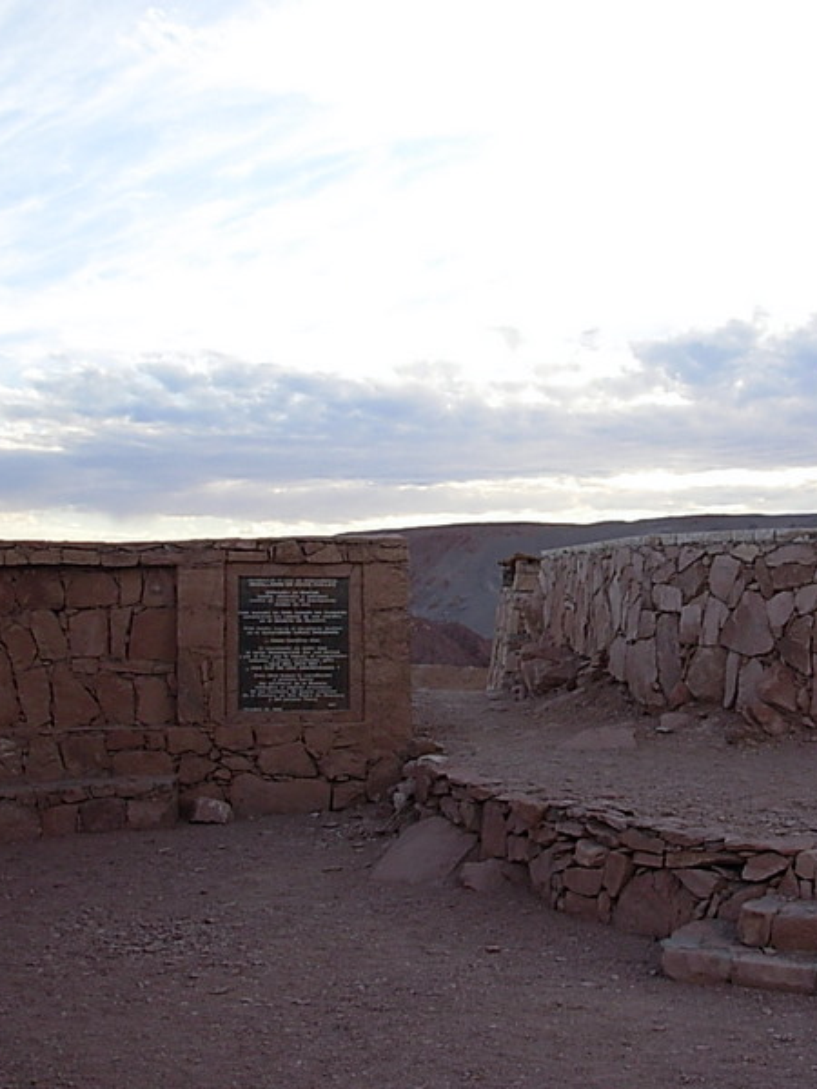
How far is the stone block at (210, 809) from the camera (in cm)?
895.3
